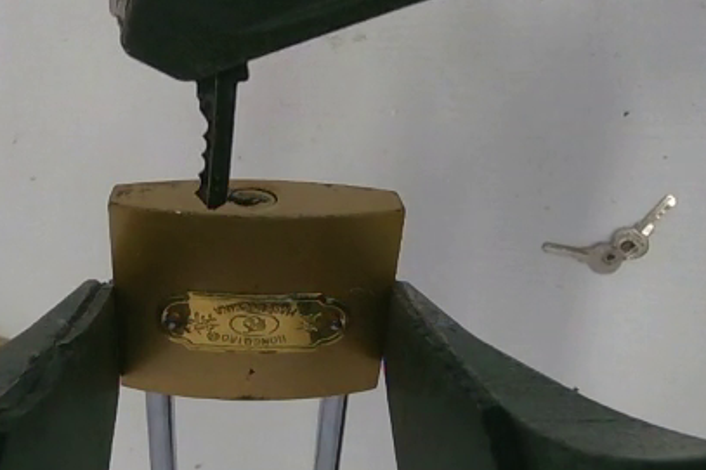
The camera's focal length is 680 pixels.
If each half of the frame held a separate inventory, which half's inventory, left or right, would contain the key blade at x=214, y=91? left
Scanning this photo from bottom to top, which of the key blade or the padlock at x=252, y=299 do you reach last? the key blade
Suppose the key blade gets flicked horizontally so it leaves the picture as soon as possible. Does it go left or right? left
